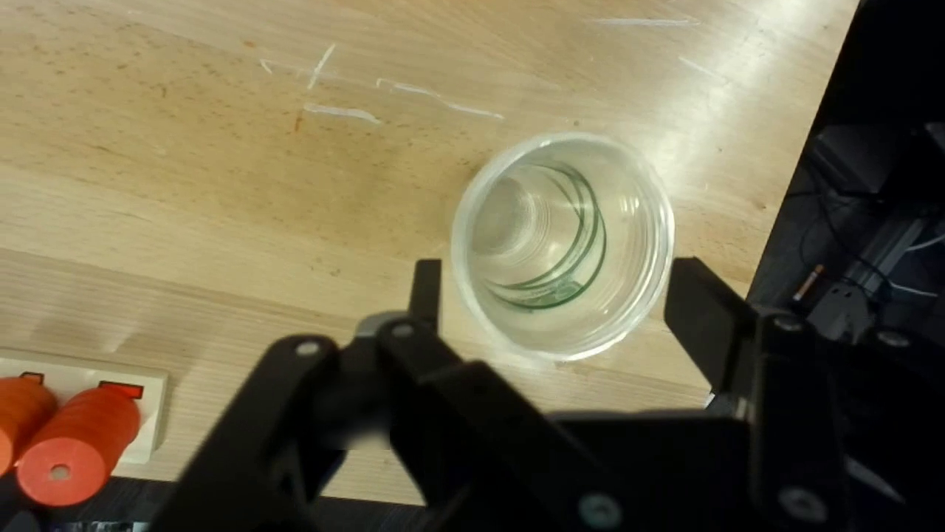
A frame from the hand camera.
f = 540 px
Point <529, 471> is two hundred sixty-four millimetres above the table.
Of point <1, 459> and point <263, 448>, point <263, 448> is higher.
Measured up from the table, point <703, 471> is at two hundred sixty-three millimetres.
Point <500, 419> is two hundred fifty-two millimetres above the table.
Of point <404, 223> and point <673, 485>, point <404, 223> is lower.
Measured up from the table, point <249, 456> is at two hundred forty-four millimetres.
